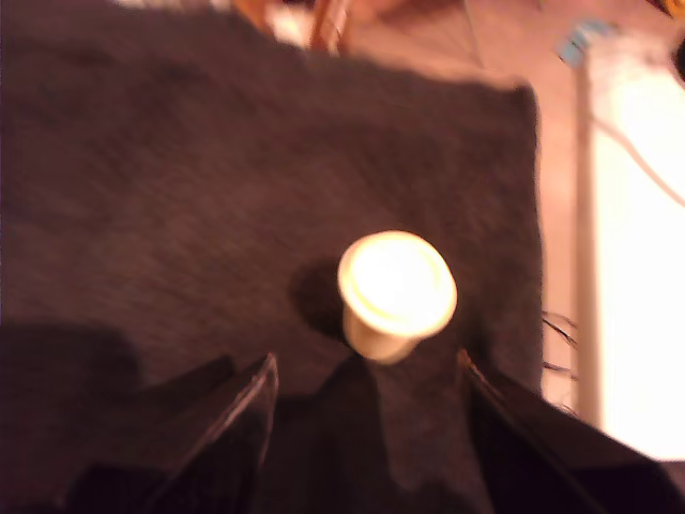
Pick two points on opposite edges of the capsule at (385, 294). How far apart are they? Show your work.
Real span ≈ 4.4 cm
Edge pixels: (342, 324), (442, 258)
Span in the image = √((442 - 342)² + (324 - 258)²) = 120 px
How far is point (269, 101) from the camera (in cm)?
25.6
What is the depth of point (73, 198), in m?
0.205
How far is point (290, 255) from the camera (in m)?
0.201
